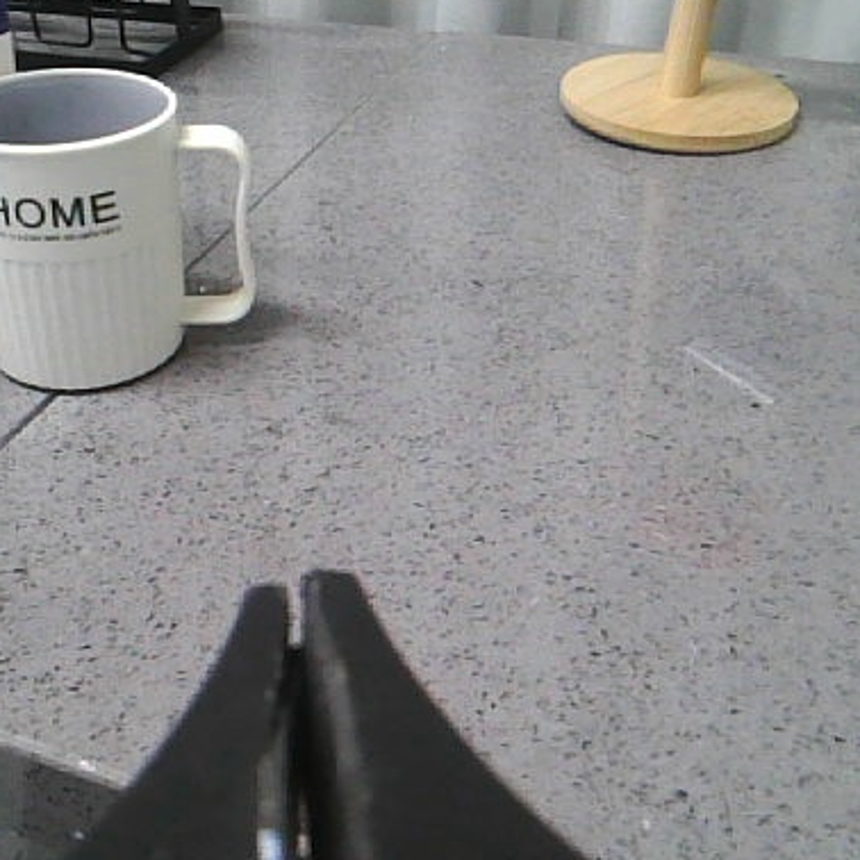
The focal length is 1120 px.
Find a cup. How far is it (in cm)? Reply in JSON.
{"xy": [64, 228], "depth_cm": 37.1}
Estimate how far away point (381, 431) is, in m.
0.39
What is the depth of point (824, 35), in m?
0.73
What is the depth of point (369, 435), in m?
0.38
